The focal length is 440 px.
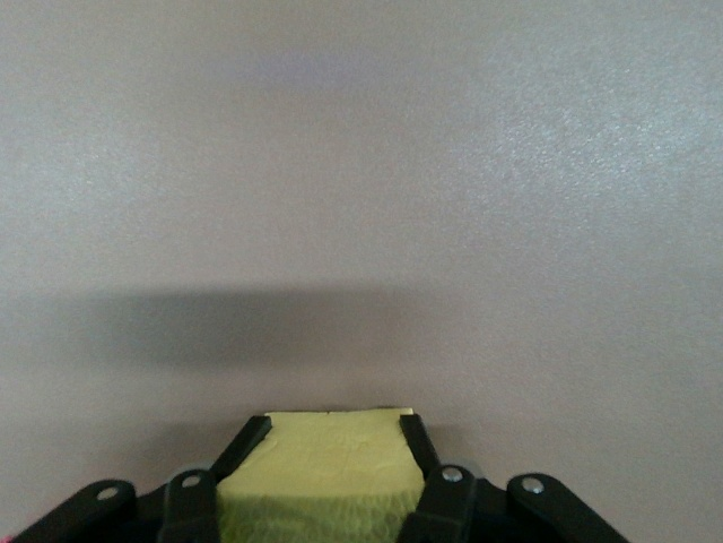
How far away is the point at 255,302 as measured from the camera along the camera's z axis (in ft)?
0.559

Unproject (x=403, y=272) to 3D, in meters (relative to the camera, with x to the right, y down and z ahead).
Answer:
(0.015, 0.000, 0.162)

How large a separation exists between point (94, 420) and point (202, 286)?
3.07 inches

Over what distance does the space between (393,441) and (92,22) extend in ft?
0.634

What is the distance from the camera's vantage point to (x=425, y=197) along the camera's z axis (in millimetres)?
159

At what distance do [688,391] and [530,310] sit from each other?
0.061 metres

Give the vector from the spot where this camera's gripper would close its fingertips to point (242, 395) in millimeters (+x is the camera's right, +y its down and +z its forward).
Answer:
(-38, -11, 11)

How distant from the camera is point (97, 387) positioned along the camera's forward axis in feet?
0.602

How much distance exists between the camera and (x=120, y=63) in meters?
0.169

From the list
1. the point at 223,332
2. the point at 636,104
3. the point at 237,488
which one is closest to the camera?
the point at 237,488

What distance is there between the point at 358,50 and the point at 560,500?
0.500 feet

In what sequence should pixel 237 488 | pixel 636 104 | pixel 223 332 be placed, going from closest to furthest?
pixel 237 488 → pixel 636 104 → pixel 223 332

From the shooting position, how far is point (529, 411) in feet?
0.526

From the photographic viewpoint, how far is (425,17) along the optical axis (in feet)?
0.503

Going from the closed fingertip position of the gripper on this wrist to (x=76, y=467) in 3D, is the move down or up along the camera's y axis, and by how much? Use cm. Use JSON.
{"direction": "down", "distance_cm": 2.5}

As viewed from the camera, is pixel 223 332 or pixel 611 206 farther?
pixel 223 332

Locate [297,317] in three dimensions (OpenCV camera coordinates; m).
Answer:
(-0.026, 0.017, 0.168)

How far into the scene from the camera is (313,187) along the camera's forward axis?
163mm

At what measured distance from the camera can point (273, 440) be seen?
144mm

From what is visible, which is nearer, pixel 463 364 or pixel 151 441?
pixel 463 364

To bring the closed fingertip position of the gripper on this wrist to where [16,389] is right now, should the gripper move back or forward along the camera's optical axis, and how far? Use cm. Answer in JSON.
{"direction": "forward", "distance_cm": 2.5}

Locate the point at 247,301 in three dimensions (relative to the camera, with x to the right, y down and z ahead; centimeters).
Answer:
(-4.5, 1.1, 17.1)

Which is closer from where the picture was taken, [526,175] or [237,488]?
[237,488]

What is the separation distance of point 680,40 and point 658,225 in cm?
6.1

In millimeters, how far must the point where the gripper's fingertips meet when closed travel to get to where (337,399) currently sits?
12

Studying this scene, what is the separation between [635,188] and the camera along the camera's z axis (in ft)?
0.491

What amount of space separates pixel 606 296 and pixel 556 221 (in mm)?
32
